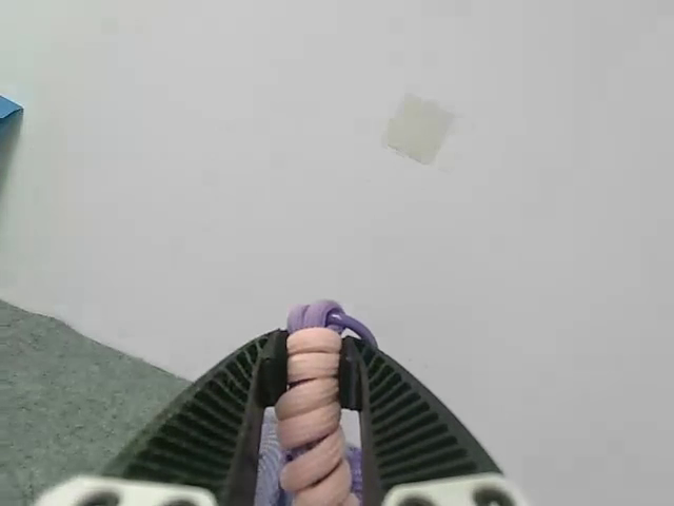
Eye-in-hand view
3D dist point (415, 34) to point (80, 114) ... 38cm.
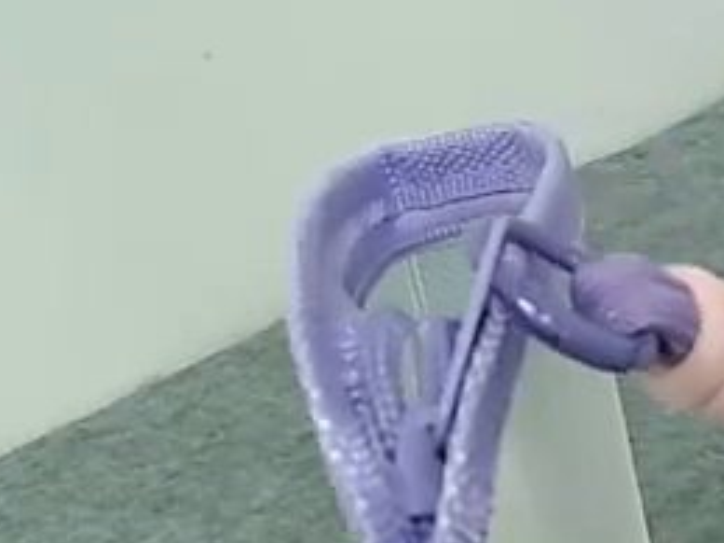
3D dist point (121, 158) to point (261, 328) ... 11cm.
